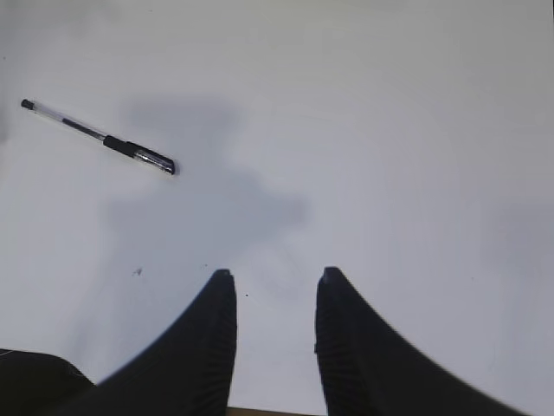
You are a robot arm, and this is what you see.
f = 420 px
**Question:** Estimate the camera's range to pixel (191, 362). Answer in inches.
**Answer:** 3 in

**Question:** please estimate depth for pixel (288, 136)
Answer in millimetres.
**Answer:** 405 mm

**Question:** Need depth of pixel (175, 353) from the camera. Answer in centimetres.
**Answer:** 8 cm

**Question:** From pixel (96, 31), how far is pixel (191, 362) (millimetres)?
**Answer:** 420 mm

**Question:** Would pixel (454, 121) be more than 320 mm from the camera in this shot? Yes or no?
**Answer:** yes

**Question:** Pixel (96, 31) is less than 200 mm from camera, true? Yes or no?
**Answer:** no

